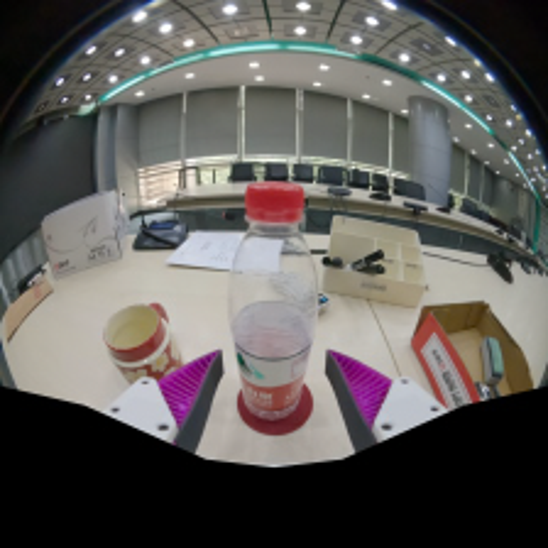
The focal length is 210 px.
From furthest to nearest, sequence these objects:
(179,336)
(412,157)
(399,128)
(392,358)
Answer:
(399,128), (412,157), (179,336), (392,358)

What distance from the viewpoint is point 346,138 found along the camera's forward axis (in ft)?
14.49

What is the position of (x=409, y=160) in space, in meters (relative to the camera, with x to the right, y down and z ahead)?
(2.831, -2.372, 3.340)

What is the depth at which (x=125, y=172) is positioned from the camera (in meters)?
3.43

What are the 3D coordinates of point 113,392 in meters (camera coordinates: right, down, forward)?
(-0.225, 0.167, 0.191)

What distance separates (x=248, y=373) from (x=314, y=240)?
57.4cm

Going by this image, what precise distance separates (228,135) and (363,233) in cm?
488.8

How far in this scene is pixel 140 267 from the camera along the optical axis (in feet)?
1.65

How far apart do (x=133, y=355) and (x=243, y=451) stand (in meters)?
0.15

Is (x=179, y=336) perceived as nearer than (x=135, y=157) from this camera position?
Yes

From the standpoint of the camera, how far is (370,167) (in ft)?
15.77

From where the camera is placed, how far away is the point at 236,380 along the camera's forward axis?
24.8cm

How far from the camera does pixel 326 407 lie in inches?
8.40

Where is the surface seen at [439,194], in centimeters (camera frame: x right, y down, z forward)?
(320.4, -153.3, 301.0)

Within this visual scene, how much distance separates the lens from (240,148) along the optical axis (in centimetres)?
428.1

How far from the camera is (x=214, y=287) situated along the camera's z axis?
43.5cm

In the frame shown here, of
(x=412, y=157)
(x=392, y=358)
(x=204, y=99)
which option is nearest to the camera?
(x=392, y=358)

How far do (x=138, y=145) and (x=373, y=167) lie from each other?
6056 mm

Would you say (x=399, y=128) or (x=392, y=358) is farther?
(x=399, y=128)

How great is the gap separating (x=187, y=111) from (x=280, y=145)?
245.7cm

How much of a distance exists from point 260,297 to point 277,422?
0.17 m

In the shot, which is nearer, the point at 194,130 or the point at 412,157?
the point at 412,157

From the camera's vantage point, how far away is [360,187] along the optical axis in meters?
4.55
